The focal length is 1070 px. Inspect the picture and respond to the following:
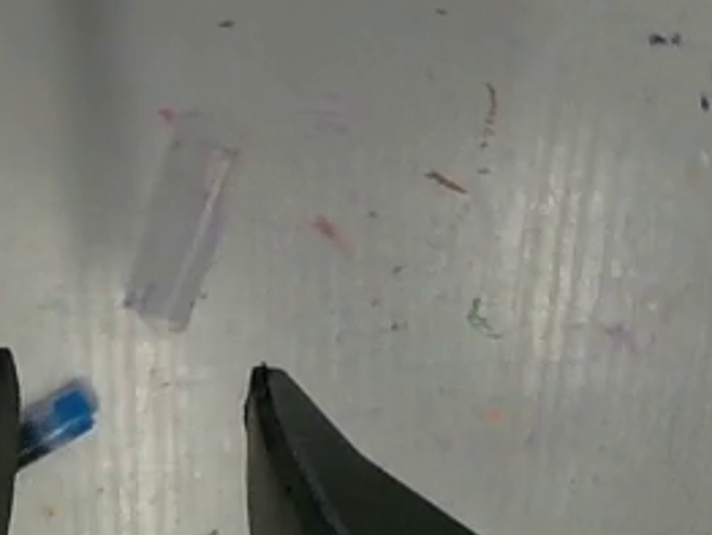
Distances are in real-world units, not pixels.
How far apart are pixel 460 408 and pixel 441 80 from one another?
73 mm

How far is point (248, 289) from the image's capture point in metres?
0.233

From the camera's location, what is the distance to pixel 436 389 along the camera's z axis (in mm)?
244

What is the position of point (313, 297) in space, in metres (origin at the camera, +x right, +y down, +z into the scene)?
(-0.010, 0.007, 0.235)

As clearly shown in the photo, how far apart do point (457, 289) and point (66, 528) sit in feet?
0.348

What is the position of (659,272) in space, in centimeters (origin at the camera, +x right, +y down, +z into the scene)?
(6.4, 0.1, 24.2)

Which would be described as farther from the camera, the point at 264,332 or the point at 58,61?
the point at 264,332

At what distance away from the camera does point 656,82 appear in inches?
9.09

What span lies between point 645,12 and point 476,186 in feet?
0.157

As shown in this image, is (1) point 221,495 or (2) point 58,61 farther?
(1) point 221,495

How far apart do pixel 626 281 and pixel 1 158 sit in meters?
0.137

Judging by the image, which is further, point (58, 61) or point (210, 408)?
point (210, 408)

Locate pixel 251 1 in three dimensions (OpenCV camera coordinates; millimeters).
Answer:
(-22, -54, 217)

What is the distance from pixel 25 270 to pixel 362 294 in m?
0.074

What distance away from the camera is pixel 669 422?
0.252m

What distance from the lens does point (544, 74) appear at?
0.747 ft

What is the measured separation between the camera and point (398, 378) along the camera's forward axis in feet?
0.795

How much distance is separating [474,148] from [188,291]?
6.8cm

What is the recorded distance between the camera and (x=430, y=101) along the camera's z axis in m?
0.227

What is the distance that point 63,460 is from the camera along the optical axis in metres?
0.239

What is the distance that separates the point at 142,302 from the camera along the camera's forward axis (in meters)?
0.231
